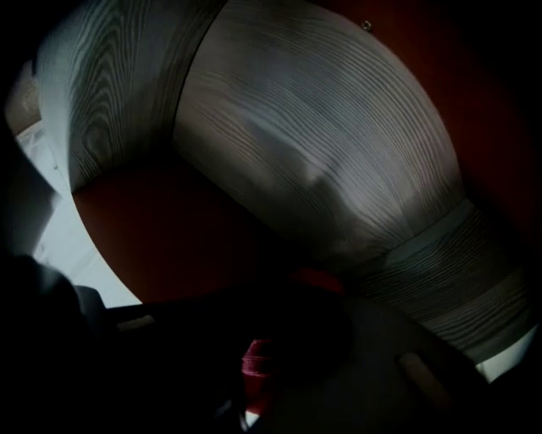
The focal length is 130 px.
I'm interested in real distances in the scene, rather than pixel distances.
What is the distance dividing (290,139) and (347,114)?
0.153 ft

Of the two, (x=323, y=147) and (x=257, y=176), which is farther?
(x=257, y=176)

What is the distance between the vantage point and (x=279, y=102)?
7.8 cm

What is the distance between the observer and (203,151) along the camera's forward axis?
12.1cm

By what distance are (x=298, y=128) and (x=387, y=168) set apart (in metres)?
0.078

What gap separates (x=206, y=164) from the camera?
0.131 m

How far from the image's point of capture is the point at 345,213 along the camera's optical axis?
0.114 meters

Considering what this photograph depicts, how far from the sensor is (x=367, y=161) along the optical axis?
82mm

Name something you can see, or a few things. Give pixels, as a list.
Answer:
- red cloth (256, 364)

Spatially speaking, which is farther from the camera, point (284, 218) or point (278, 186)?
point (284, 218)

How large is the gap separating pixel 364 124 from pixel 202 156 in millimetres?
154

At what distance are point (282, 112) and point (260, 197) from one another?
0.267ft

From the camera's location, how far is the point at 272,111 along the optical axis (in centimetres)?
8.3

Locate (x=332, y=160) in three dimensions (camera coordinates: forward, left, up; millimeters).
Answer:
(92, -49, 44)

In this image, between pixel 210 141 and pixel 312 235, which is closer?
pixel 210 141

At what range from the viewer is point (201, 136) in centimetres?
11.2

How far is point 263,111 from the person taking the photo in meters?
0.085

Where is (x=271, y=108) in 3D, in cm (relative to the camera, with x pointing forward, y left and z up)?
(8.2, 0.0, 8.3)
